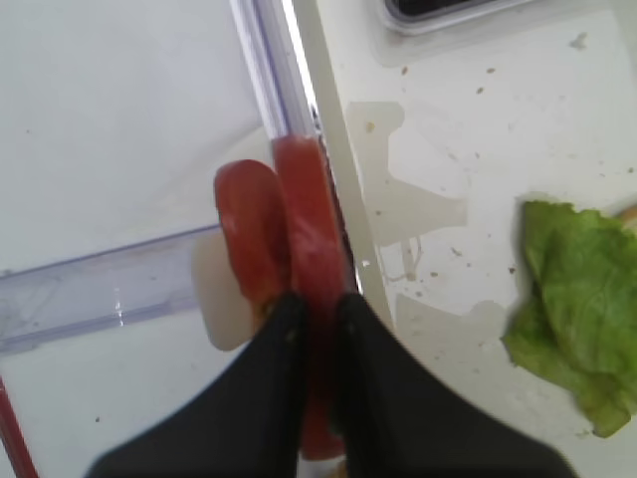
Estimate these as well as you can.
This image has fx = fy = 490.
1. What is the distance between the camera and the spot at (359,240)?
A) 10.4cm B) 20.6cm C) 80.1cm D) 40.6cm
B)
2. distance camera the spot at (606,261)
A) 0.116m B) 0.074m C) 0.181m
C)
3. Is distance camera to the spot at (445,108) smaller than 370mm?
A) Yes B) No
A)
